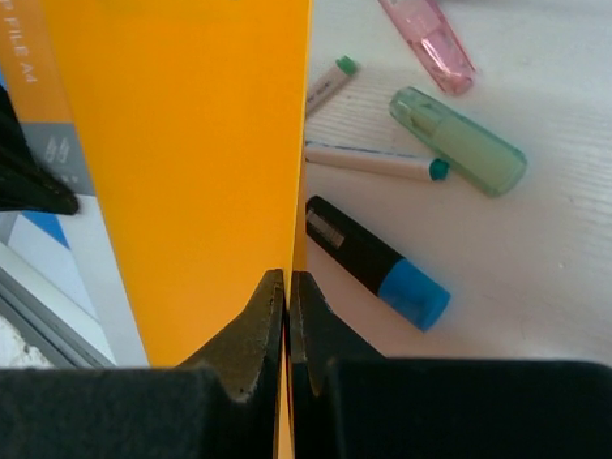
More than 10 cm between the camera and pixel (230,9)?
Yes.
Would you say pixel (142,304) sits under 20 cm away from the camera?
No.
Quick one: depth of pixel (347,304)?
31.4 cm.
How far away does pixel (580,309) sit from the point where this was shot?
24.5 cm.
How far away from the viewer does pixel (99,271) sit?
30.0 cm.
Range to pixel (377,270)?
28.7 cm.
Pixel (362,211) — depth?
31.2 cm.
